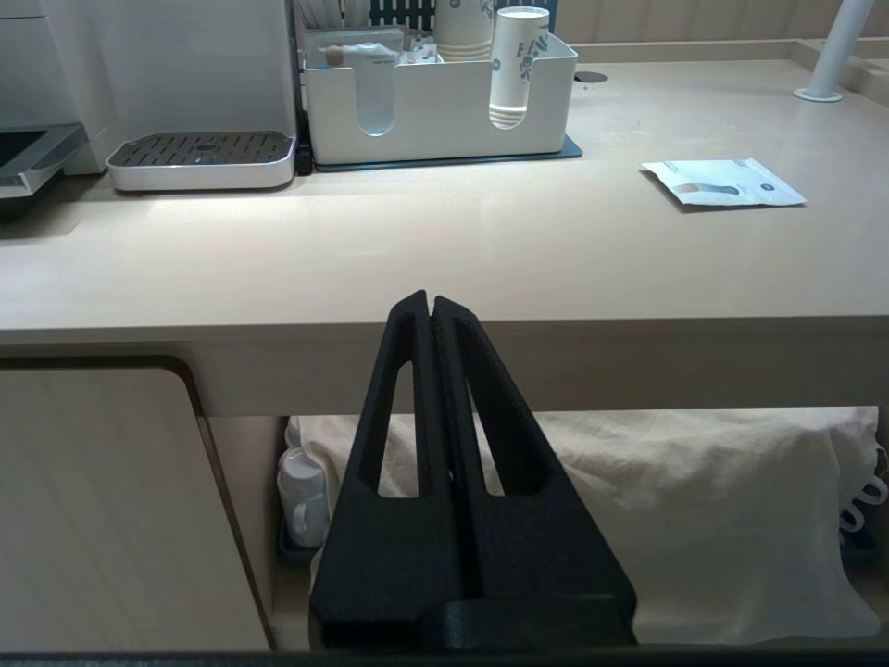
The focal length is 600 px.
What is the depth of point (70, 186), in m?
0.638
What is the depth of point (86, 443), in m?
0.519
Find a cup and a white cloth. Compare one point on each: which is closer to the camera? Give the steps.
Cup: at (457, 31), depth ≈ 63.9 cm
White cloth: at (717, 487), depth ≈ 72.9 cm
Compare the depths: 63.9 < 72.9
Closer to the camera: cup
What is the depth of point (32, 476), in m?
0.551
